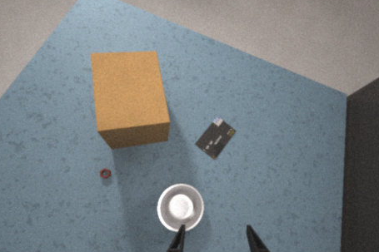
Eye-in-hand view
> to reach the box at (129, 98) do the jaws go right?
No
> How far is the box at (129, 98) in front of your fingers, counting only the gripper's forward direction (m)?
Around 0.191 m forward.
